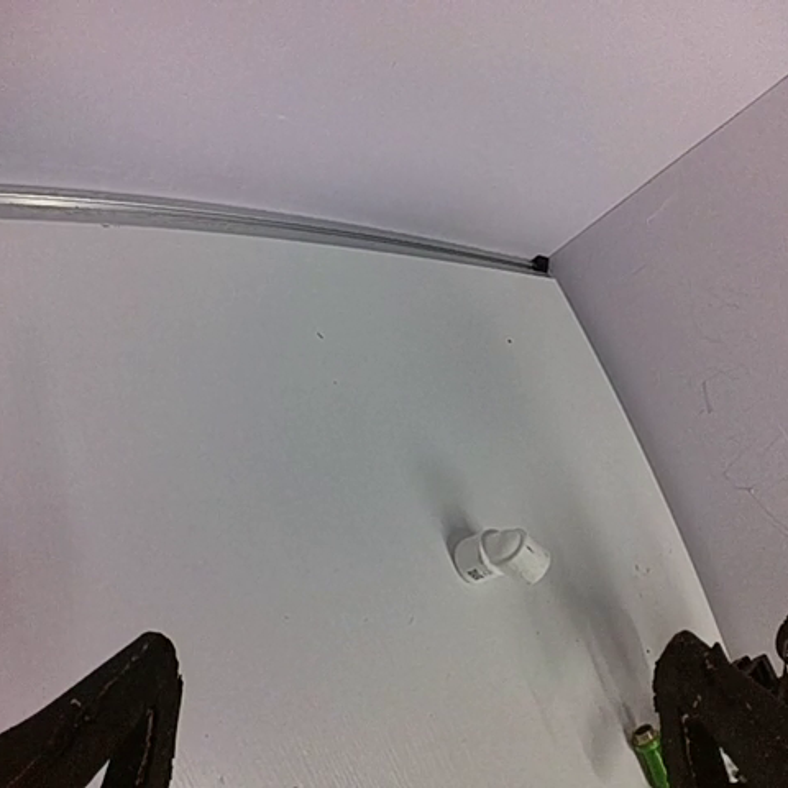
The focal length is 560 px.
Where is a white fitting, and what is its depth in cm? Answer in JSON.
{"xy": [499, 555], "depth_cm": 39.5}
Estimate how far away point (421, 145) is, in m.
0.504
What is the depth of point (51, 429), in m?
0.269
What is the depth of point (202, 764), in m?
0.232
